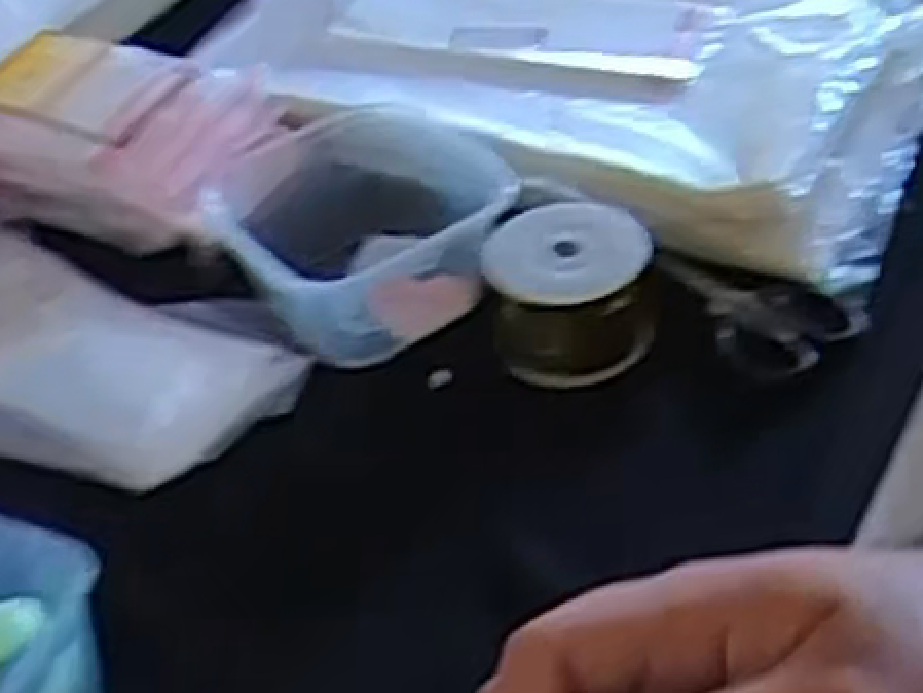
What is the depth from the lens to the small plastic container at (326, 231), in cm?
68.3
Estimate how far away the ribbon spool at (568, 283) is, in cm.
64.6
